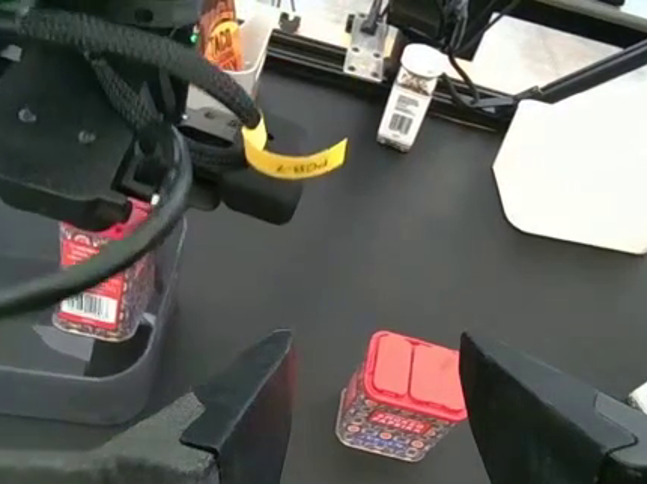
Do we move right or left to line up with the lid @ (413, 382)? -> right
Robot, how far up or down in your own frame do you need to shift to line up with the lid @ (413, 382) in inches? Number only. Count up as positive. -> -4.0
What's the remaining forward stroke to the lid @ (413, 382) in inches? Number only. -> 6.0
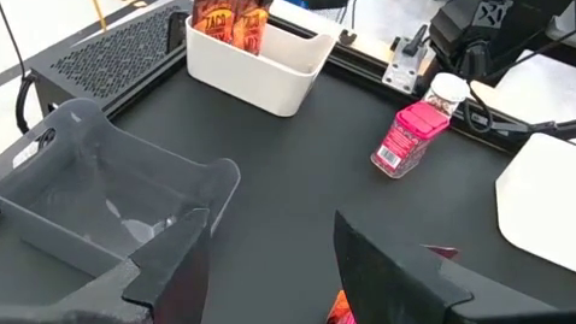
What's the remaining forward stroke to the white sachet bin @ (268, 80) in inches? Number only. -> 17.1
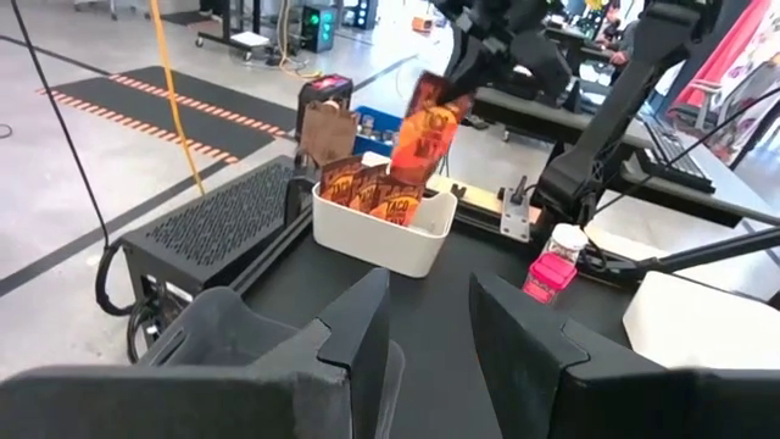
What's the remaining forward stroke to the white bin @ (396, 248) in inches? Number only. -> 15.6
